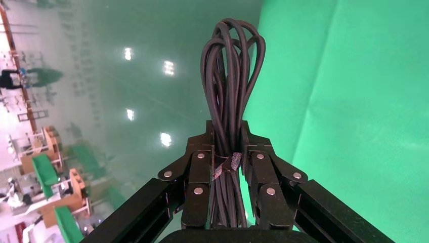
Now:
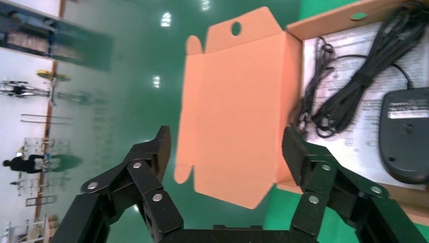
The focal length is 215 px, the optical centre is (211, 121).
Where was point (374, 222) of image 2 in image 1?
on the gripper
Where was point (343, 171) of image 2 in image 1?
on the gripper
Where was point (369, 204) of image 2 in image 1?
on the gripper
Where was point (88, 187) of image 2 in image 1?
on the gripper
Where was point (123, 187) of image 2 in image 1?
on the gripper
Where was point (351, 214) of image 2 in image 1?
on the gripper
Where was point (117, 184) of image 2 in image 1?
on the gripper
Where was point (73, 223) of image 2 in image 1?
on the gripper
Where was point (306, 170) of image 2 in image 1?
on the gripper
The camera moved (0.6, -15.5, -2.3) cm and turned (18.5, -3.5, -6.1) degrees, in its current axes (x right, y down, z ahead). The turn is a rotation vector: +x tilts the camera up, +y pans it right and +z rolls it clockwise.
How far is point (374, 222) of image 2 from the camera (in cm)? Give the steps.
Same point in image 1: it moves with the camera, so can't triangulate
Depth: about 9.1 cm
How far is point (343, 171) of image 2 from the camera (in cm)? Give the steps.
Same point in image 1: it moves with the camera, so can't triangulate
Depth: about 11.1 cm
